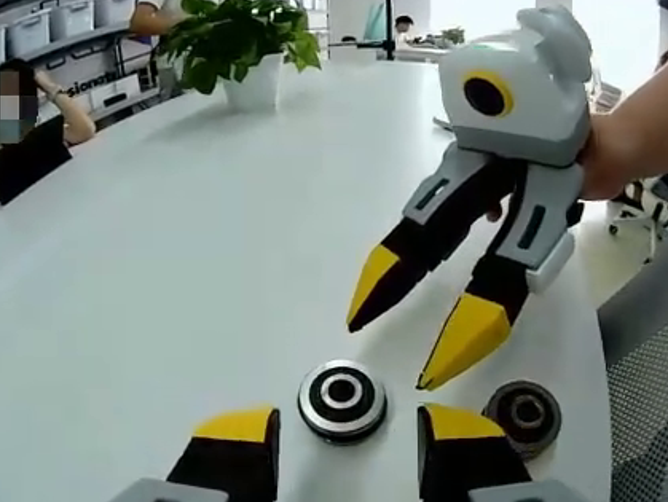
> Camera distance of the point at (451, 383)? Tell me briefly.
The estimated depth of the point at (451, 383) from the camera is 17.0 cm.
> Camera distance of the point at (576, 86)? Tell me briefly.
The estimated depth of the point at (576, 86) from the camera is 12.0 cm.
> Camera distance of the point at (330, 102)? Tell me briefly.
The estimated depth of the point at (330, 102) from the camera is 71.6 cm.
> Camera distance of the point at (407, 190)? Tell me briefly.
The estimated depth of the point at (407, 190) from the camera is 35.2 cm.
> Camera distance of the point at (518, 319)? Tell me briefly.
The estimated depth of the point at (518, 319) from the camera is 20.1 cm.
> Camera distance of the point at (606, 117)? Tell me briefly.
The estimated depth of the point at (606, 117) from the camera is 16.0 cm.
